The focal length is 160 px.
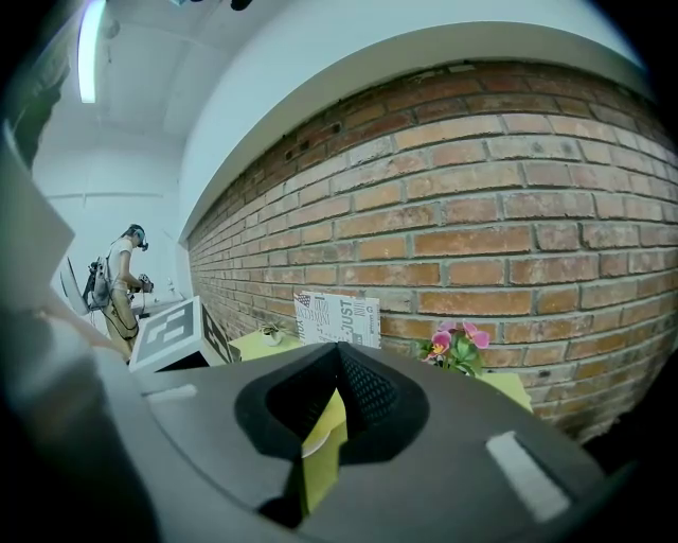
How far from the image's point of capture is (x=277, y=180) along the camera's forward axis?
0.51 meters

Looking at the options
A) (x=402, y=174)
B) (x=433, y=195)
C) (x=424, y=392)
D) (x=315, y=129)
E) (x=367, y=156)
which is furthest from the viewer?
(x=315, y=129)

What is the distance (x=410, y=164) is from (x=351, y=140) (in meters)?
0.17

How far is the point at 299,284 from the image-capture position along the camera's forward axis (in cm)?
49.4

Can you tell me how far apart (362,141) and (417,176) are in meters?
0.17

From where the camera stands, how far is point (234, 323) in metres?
0.87

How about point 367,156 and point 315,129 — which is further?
point 315,129

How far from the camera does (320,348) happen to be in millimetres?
97

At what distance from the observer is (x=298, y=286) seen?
0.50 metres

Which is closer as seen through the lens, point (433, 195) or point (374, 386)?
point (374, 386)

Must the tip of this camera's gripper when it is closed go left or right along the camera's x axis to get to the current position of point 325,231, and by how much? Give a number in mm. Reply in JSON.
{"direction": "left", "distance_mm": 27}

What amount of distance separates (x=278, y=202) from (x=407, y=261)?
458 mm

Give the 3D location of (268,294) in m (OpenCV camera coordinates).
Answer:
(-0.276, 0.102, 0.597)

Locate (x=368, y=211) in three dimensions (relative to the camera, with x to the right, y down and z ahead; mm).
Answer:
(66, -128, 346)

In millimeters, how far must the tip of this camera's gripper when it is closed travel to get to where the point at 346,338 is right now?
264

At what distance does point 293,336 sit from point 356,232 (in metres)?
0.41

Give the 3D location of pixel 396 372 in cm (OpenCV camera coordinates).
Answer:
(2.9, 5.3, 7.0)

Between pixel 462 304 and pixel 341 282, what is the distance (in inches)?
10.80

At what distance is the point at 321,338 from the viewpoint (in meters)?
0.40

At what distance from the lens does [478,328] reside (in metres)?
0.24

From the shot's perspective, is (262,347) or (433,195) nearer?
(433,195)

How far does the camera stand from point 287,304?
53.8cm

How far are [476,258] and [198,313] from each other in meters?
0.39

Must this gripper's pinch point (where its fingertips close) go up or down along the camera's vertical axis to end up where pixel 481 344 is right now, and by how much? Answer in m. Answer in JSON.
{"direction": "down", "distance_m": 0.060}

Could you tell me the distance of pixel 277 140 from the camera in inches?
18.84

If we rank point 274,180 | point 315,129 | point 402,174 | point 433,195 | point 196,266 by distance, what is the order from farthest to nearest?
1. point 196,266
2. point 274,180
3. point 315,129
4. point 402,174
5. point 433,195

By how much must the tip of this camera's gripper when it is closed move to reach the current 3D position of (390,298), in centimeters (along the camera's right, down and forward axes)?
(12.0, 1.3, 23.3)
